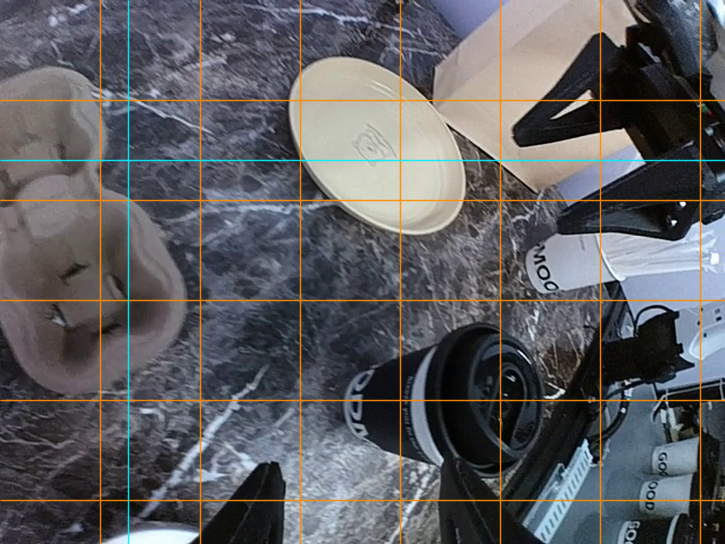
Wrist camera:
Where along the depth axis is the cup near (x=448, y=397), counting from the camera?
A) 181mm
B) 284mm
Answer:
A
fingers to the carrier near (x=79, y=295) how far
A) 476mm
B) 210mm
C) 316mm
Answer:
B
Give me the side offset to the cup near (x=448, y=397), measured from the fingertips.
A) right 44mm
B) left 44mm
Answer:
A
